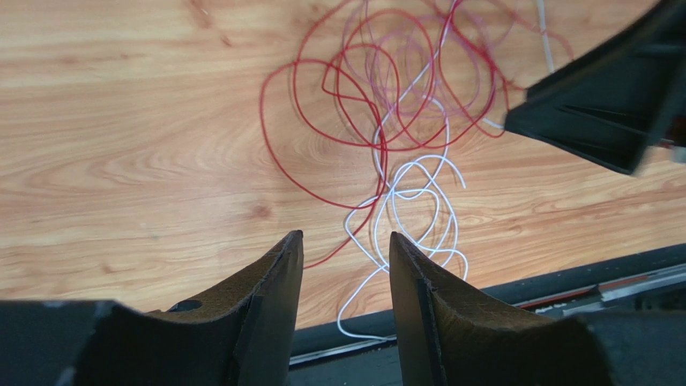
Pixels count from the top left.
Query: how far away is point x=243, y=209 from the camera in this shot
Answer in m. A rough figure will do. Answer in JSON.
Result: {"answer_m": 0.30}
Query: Work out which of point x=510, y=95 and point x=652, y=51 is closer to the camera. Answer in JSON.
Result: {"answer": "point x=652, y=51"}
Query: Please verify whether the lens is less than 0.8 m from point x=424, y=212. Answer in JSON.
Result: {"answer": true}
Query: Does point x=277, y=240 sit beyond the 0.21 m mark from the camera? Answer in JSON.
Result: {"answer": true}
Query: Tell me whether point x=95, y=16 is closer to the camera than point x=648, y=265. Answer in JSON.
Result: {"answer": true}
Query: What's the distance between point x=652, y=51 and point x=510, y=95 (m)? A rough figure will do. Answer in JSON.
Result: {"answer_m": 0.19}
